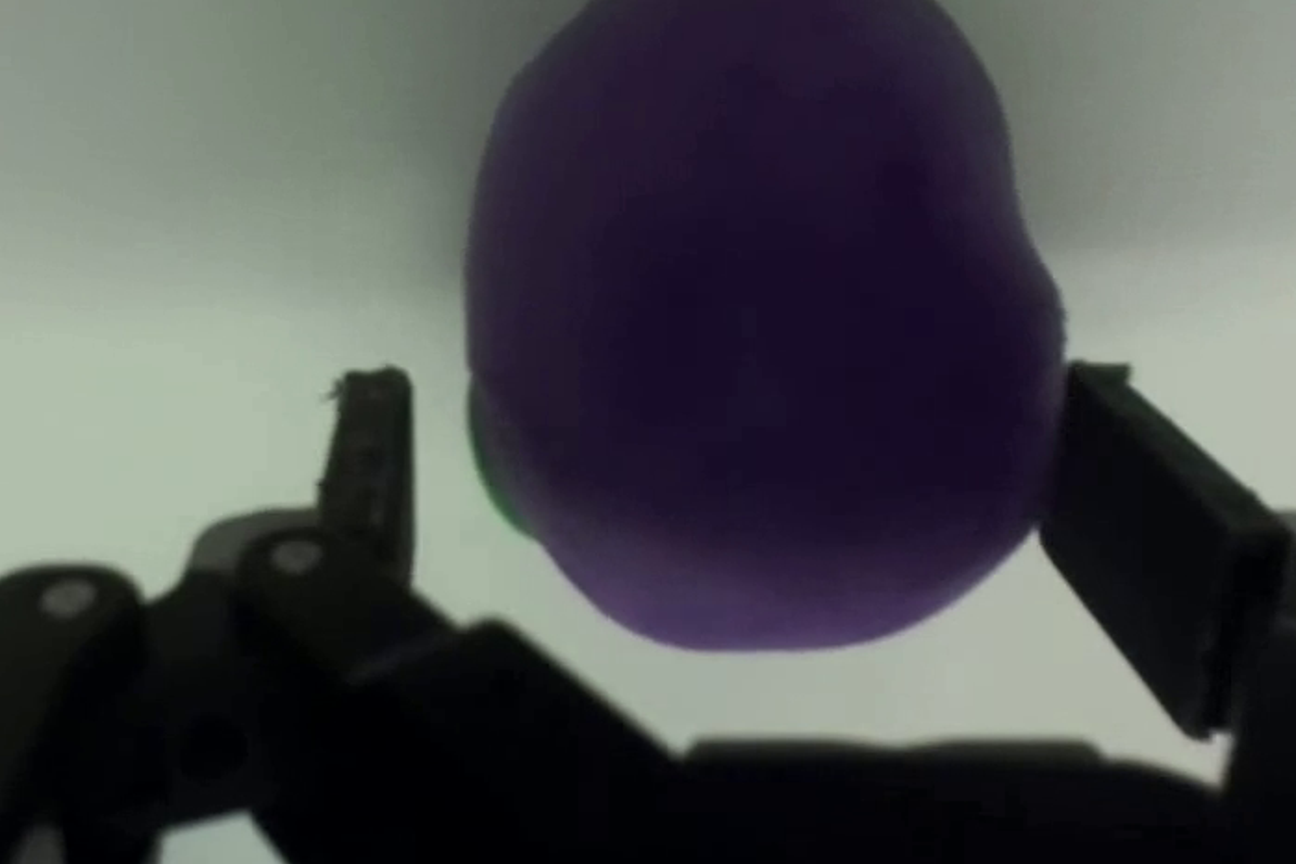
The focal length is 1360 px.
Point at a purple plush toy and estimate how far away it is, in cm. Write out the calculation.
Pixel: (757, 266)
Edges: (472, 374), (1026, 226)
Size in the image = √((1026 − 472)² + (374 − 226)²) = 573 px
Real size ≈ 5.7 cm
Distance from the camera = focal length × real size ÷ size in the image = 1360 × 5.7 ÷ 573 = 13.5 cm
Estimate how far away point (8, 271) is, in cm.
20.5
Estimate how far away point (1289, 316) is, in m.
0.188
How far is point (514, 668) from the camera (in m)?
0.097
